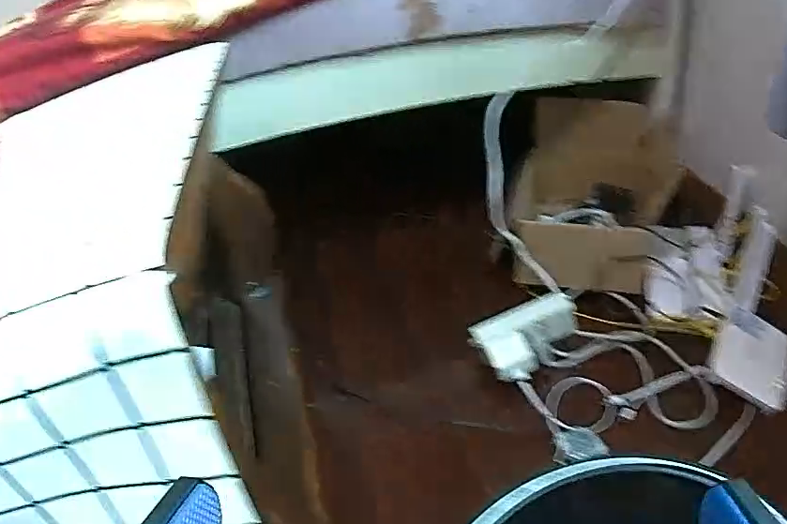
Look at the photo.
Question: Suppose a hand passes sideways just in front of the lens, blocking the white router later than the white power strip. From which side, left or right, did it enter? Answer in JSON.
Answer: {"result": "left"}

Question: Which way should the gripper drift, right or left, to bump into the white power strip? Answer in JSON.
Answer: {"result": "right"}

